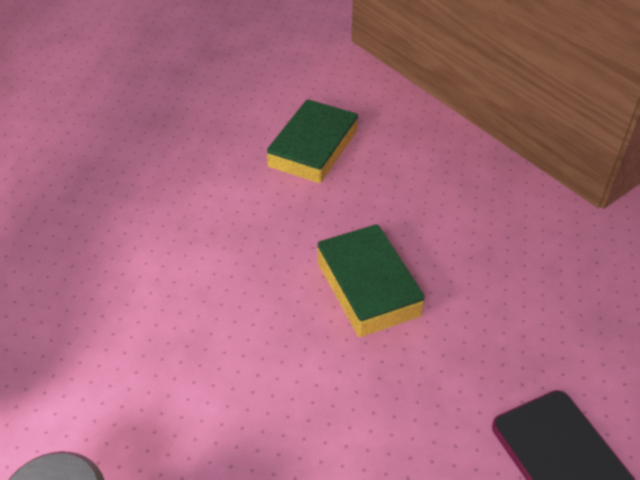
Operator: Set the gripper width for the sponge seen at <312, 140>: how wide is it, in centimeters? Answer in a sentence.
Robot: The breadth of the sponge seen at <312, 140> is about 7.0 cm.
